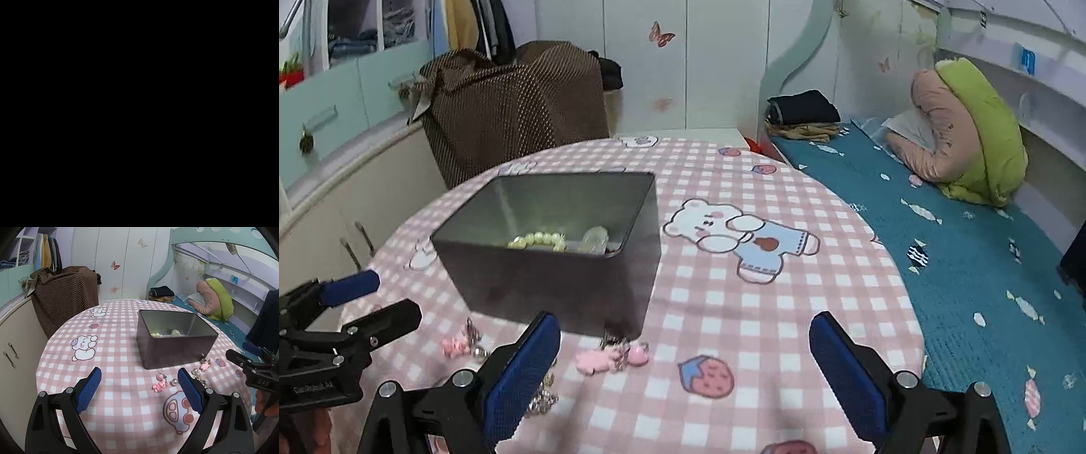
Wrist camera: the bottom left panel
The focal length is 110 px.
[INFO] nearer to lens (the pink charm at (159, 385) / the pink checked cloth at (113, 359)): The pink charm.
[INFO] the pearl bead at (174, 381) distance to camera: 16 centimetres.
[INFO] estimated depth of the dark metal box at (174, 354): 17 centimetres.
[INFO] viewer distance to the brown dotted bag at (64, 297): 57 centimetres.
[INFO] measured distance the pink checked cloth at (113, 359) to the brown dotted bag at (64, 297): 69 centimetres.
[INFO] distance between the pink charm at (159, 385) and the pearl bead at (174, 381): 3 centimetres.
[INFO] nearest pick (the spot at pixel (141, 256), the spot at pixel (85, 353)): The spot at pixel (85, 353).
